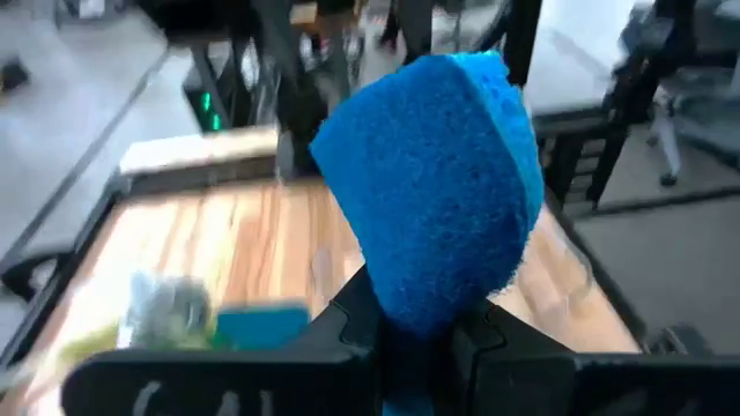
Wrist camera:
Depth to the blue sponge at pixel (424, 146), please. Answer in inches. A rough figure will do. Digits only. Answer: 3
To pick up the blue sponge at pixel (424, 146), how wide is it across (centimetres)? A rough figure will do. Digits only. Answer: 4
